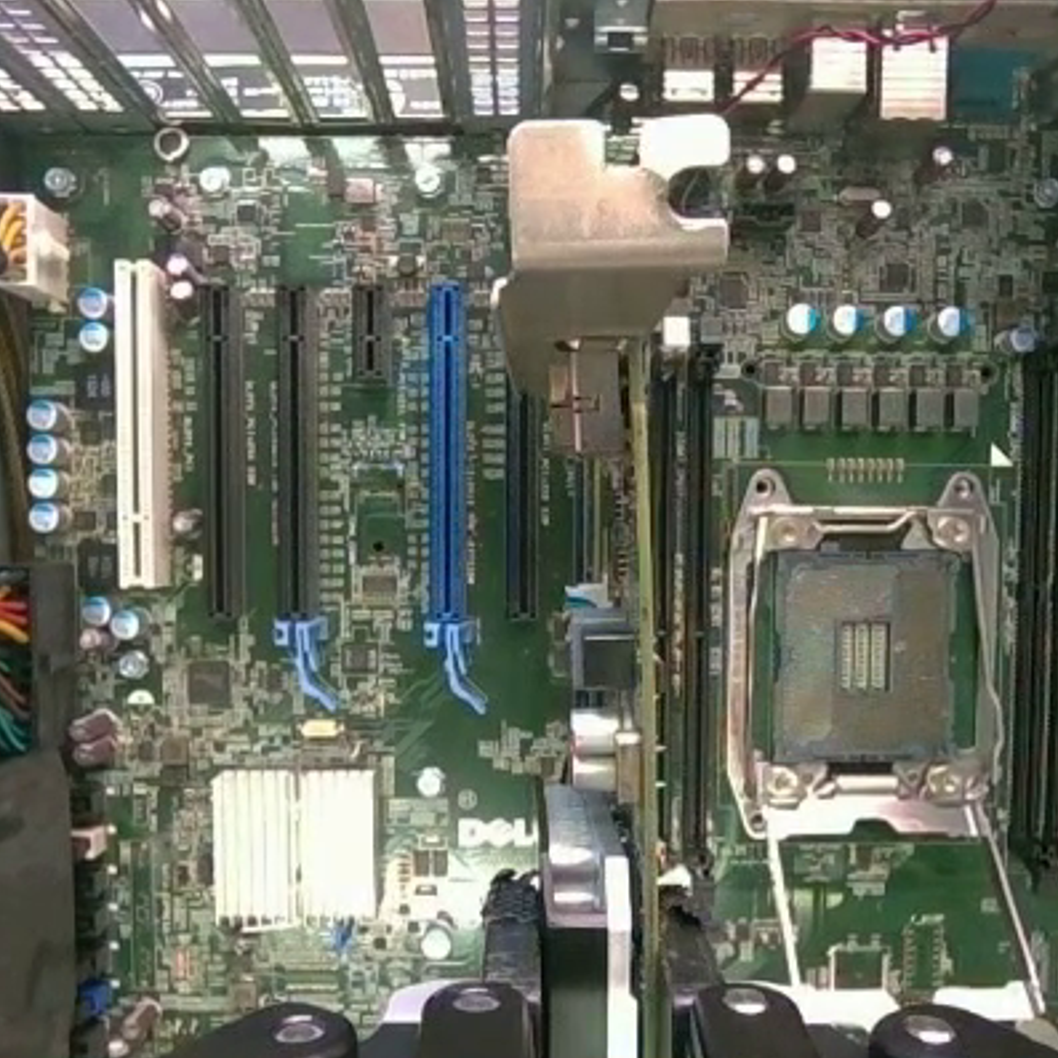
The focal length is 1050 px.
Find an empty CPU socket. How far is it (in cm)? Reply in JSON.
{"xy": [867, 654], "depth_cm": 29.4}
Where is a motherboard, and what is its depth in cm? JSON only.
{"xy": [358, 827], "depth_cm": 29.1}
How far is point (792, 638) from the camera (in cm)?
29.3
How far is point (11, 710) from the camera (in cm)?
26.3
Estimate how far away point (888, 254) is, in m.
0.289
